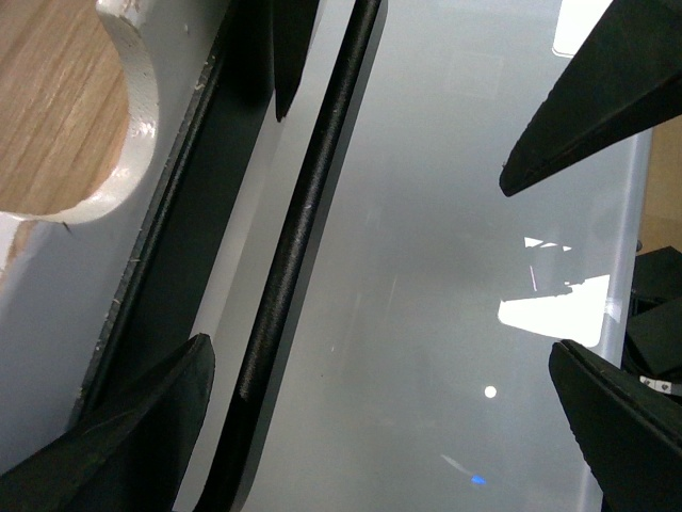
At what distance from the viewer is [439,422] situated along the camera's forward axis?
0.791ft

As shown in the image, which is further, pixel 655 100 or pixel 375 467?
pixel 375 467

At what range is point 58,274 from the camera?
7.4 centimetres

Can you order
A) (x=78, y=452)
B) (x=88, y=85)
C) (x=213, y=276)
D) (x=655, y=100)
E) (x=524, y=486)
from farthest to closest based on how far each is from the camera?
(x=524, y=486) > (x=88, y=85) > (x=213, y=276) > (x=655, y=100) > (x=78, y=452)

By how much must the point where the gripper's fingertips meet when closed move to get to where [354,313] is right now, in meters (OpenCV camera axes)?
(0.000, 0.010, 0.165)

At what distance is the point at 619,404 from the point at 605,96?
0.064m

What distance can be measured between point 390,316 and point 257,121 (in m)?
0.167

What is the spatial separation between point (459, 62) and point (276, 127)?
0.225 m

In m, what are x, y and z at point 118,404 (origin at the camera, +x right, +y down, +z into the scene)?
(-0.039, 0.025, 0.074)

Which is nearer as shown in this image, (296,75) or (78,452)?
(78,452)

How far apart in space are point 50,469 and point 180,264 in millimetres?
50

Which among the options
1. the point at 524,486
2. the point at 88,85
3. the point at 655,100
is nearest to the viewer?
the point at 655,100

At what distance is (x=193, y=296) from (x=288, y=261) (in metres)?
0.032

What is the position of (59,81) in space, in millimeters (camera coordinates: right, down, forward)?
(-111, -71, 166)

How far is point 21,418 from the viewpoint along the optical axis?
0.240 feet

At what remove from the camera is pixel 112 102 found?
0.162m

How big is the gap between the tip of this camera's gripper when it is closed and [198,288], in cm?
4.9

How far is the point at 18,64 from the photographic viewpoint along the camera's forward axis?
16.7 centimetres

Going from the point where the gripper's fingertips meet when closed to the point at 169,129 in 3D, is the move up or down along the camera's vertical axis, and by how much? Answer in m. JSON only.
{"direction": "up", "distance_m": 0.051}

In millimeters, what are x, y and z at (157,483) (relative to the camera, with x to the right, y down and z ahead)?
(-34, 41, 78)

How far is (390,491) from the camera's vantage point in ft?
0.771

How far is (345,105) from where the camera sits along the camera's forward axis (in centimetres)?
10.5

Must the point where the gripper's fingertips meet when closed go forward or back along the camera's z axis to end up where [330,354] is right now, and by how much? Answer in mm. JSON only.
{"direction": "forward", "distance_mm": 159}

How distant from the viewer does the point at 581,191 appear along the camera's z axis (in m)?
0.266

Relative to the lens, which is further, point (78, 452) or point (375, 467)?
point (375, 467)

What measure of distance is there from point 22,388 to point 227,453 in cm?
3.8

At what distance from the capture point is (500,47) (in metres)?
0.305
